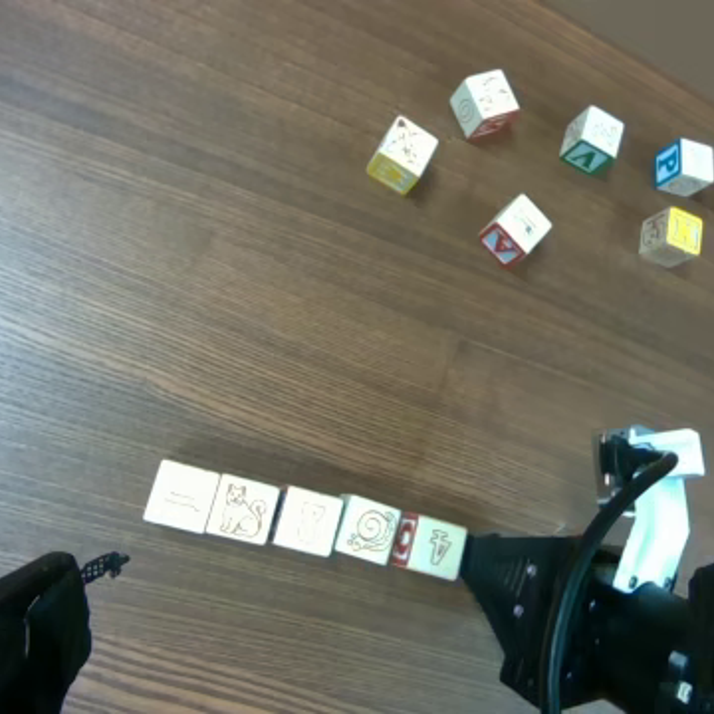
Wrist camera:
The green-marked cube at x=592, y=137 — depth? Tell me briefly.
About 0.443 meters from the camera.
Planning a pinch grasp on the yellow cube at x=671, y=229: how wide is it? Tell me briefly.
Close to 0.042 meters.
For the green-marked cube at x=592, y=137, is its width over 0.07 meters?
No
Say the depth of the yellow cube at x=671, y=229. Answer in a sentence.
It's 0.452 meters away.
